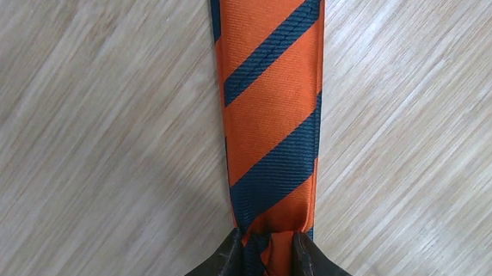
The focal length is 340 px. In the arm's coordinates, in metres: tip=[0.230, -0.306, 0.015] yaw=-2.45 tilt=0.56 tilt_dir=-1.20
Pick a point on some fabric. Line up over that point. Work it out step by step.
Fabric: at (267, 20)
Spot straight below the gripper: (268, 228)
Offset right in the picture ≈ -0.001 m
Offset up in the picture ≈ 0.083 m
Picture right, in the arm's axes = (cos(yaw), sin(yaw)) = (cos(-2.45), sin(-2.45)) = (-0.770, -0.638)
Picture up, in the arm's axes = (-sin(yaw), cos(yaw)) = (0.638, -0.770)
Move = offset right × picture right + offset up × picture up = -0.001 × (-0.770, -0.638) + 0.083 × (0.638, -0.770) = (0.054, -0.063) m
Goal = tip + move = (0.230, -0.306) + (0.054, -0.063) = (0.284, -0.369) m
Length of the move = √(0.054² + (-0.063)²) = 0.083 m
Already lined up (within 0.02 m)? 0.083 ≥ 0.02, so no
